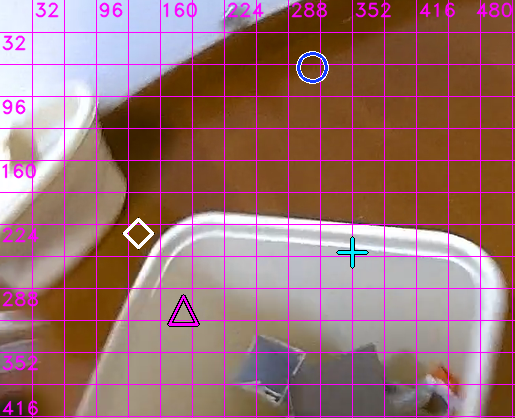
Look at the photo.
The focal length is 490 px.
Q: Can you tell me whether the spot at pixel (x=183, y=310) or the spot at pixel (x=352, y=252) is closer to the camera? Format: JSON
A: {"result": "spot at pixel (x=352, y=252)"}
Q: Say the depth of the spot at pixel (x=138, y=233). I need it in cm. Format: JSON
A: {"result_cm": 84.7}
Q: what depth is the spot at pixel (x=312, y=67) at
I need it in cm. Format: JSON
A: {"result_cm": 99.3}
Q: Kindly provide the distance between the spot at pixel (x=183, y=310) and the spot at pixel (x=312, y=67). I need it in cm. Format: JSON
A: {"result_cm": 75.1}
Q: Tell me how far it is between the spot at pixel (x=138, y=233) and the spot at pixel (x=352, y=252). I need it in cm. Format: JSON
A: {"result_cm": 60.4}
